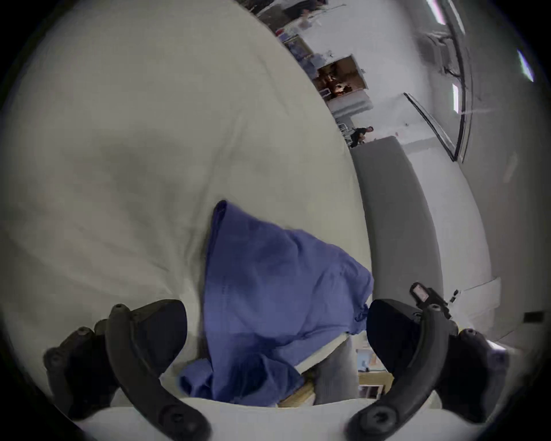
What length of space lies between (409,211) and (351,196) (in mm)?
539

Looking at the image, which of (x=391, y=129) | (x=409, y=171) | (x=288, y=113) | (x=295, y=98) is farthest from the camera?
(x=391, y=129)

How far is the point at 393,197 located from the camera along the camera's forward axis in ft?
3.245

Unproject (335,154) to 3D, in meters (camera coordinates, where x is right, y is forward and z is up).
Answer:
(0.269, 0.665, 0.301)

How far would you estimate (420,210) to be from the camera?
2.715 feet

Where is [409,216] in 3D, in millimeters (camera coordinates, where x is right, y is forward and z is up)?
(907, 870, 29)

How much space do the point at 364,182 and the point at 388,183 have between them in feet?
0.685

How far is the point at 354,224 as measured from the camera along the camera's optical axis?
70.3 centimetres

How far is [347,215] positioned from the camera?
0.579m

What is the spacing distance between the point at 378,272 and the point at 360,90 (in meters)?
7.359

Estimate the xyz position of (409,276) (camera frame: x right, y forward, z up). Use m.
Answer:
(0.821, 0.742, -0.340)

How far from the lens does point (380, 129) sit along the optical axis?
620.0cm

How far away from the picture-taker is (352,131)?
478.2 cm

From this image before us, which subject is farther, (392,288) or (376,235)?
(376,235)

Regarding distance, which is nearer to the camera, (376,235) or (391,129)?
(376,235)

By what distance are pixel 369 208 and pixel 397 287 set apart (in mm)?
599

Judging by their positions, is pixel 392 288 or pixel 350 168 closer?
pixel 392 288

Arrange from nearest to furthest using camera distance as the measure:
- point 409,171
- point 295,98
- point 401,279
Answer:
point 295,98 < point 401,279 < point 409,171

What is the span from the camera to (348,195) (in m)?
0.699

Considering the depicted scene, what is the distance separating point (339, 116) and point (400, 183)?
6.090 m

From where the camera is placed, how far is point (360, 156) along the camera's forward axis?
1300mm

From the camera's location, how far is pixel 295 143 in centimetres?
31.0

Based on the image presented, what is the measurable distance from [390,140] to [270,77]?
55.58 inches
